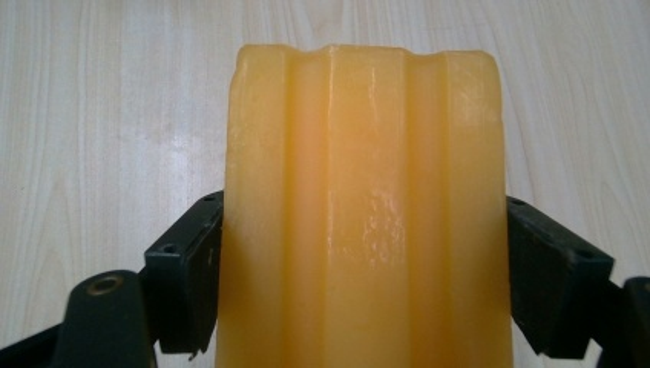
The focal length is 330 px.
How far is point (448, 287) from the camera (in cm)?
7.6
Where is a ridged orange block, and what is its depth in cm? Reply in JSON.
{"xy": [364, 252], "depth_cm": 7.5}
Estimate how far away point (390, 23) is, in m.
0.241
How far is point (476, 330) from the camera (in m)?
0.075
